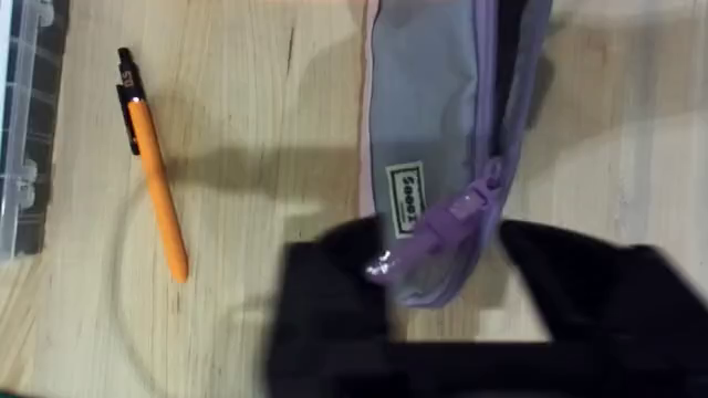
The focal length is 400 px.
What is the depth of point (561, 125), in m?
0.272
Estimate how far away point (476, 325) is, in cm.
26.5
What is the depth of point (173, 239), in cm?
24.6
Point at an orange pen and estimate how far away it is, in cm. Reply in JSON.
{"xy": [131, 92], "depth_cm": 24.3}
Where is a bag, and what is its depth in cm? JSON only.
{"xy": [454, 49], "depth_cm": 18.1}
